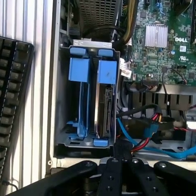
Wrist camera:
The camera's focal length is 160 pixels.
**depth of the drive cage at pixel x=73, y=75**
roughly 18.8 centimeters

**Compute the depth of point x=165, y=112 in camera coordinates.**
roughly 25.0 centimeters

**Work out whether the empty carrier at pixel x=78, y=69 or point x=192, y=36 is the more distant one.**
point x=192, y=36

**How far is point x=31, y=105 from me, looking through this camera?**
roughly 35.3 centimeters

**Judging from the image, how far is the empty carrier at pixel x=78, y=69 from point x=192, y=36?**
roughly 26.6 centimeters

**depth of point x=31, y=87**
roughly 35.1 centimeters

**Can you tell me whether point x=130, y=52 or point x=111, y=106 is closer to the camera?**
point x=111, y=106

